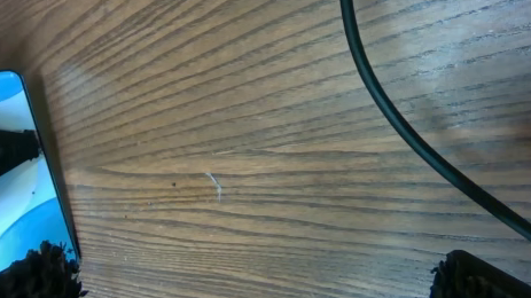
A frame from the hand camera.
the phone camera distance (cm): 26.0
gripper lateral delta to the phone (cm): left 18.0
